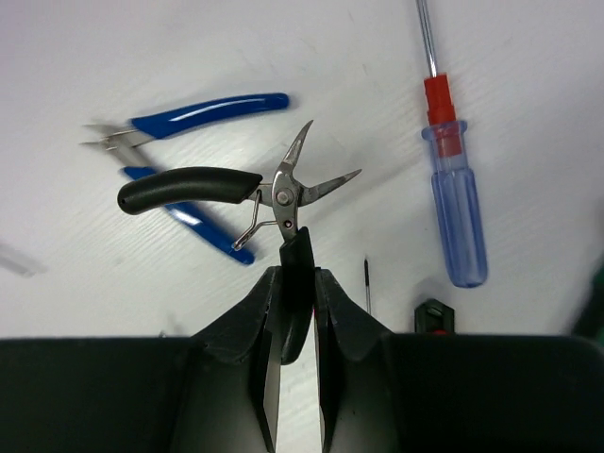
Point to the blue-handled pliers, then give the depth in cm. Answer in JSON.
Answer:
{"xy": [209, 108], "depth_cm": 19.3}

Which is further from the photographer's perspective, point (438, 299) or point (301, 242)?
point (438, 299)

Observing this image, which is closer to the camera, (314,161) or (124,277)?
(314,161)

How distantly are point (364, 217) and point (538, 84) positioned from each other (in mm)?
102

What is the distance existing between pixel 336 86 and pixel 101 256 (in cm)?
17.2

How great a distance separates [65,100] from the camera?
0.213 meters

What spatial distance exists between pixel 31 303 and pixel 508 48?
1.030 feet

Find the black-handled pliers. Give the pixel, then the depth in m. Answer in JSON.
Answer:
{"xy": [190, 187], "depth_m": 0.143}

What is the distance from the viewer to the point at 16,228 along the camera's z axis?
23.5cm

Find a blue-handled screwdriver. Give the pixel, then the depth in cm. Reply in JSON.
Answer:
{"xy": [458, 217], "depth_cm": 17.6}

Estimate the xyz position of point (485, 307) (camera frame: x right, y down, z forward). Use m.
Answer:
(0.098, 0.043, 0.194)

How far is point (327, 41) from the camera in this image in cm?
18.3

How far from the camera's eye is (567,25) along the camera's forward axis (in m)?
0.165

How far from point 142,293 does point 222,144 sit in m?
0.105

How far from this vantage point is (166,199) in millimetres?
147

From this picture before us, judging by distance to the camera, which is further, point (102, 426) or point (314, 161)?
point (314, 161)

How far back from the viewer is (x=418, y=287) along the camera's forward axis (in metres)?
0.198

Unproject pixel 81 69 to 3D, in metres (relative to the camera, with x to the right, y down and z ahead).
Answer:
(-0.123, -0.088, 0.208)

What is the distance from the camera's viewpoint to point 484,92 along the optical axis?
17.5cm

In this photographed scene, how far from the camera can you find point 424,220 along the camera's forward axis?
19.1cm
